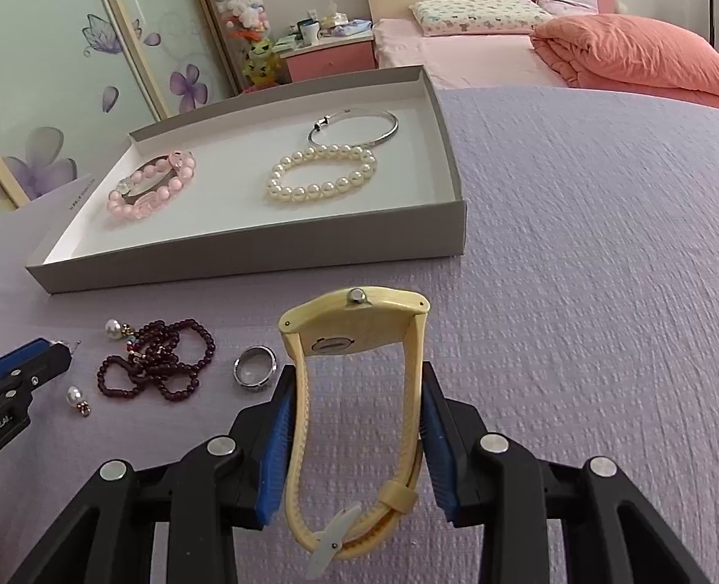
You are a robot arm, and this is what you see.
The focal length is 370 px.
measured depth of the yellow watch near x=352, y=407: 14.6 cm
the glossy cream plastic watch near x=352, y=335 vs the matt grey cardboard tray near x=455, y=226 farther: The matt grey cardboard tray
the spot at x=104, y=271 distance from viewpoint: 20.4 cm
